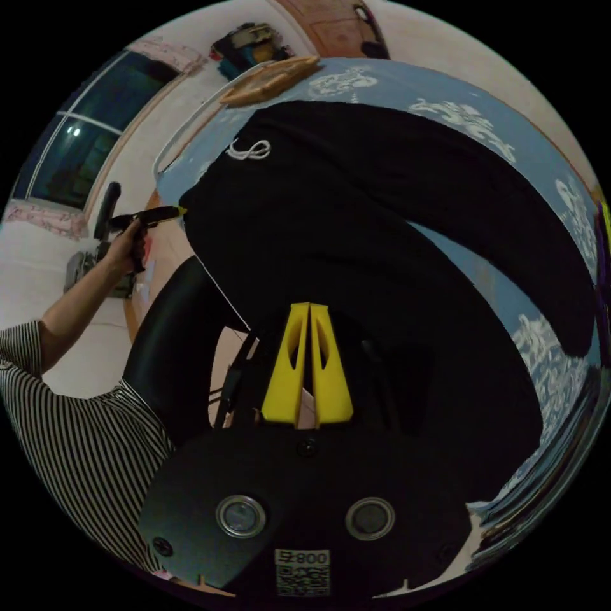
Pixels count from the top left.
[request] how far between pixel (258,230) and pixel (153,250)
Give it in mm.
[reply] 2508 mm
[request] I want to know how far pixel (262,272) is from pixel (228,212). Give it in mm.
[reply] 173 mm
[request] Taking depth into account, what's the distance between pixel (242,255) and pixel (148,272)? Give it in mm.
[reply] 2480 mm
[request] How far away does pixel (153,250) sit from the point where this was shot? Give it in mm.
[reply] 1794 mm
